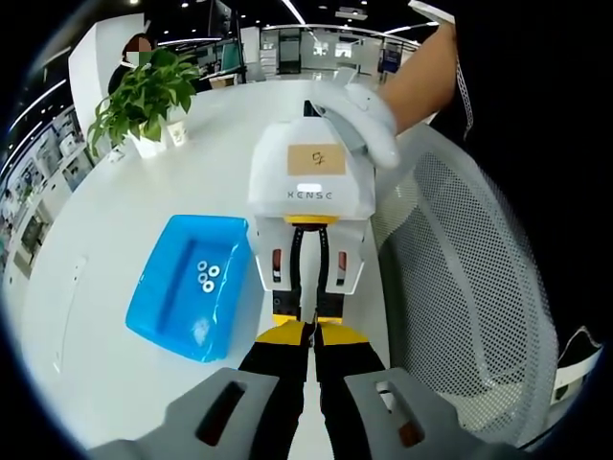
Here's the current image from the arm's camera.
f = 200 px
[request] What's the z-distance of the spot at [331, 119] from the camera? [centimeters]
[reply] 8.9 centimeters.
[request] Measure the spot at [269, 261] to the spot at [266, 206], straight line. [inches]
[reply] Roughly 3.0 inches in a straight line.
